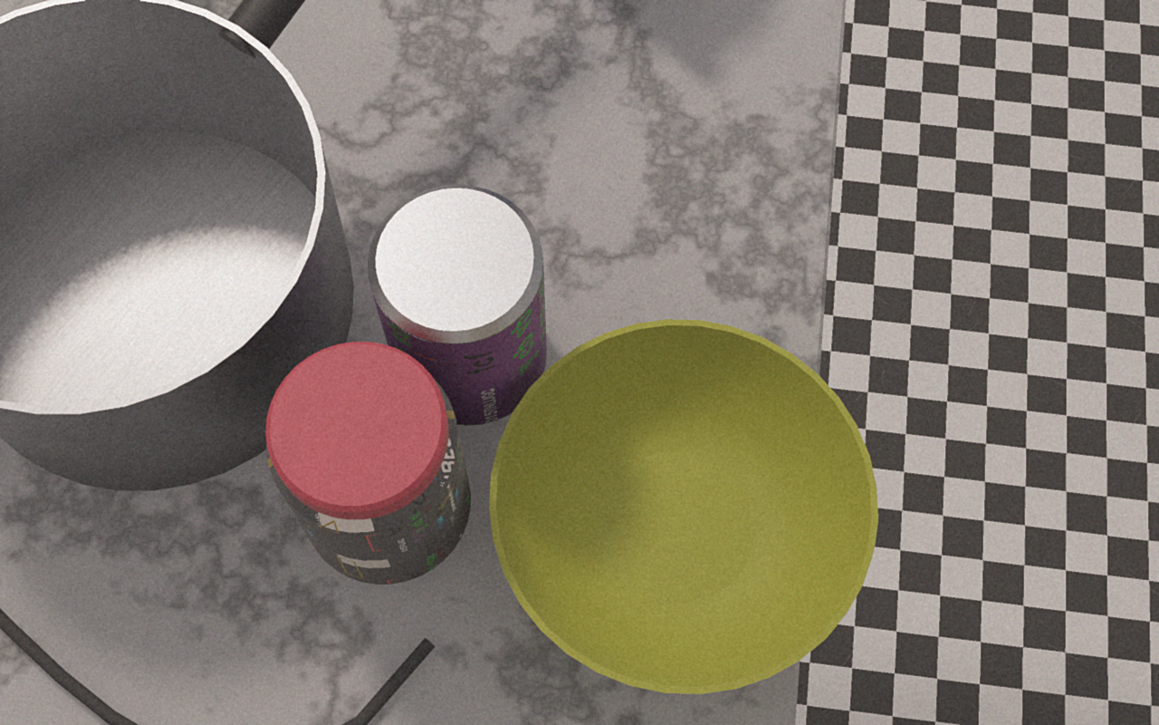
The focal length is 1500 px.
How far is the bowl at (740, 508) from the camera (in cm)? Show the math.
Real size ≈ 16.8 cm
Endpoints: (490, 499), (877, 513)
Size in pixels = √((877 - 490)² + (513 - 499)²) = 387 px
Depth = focal length × real size / size in pixels = 1500 × 16.8 / 387 = 65.1 cm
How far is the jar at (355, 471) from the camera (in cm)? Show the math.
Real size ≈ 7.6 cm
Endpoints: (292, 510), (453, 413)
Size in pixels = √((453 - 292)² + (510 - 413)²) = 188 px
Depth = focal length × real size / size in pixels = 1500 × 7.6 / 188 = 60.6 cm
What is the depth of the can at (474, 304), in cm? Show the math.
Real size ≈ 7.1 cm
Endpoints: (377, 308), (544, 302)
Size in pixels = √((544 - 377)² + (308 - 302)²) = 167 px
Depth = focal length × real size / size in pixels = 1500 × 7.1 / 167 = 63.8 cm
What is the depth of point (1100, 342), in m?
1.638
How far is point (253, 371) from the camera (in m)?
0.635
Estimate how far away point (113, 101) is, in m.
0.741
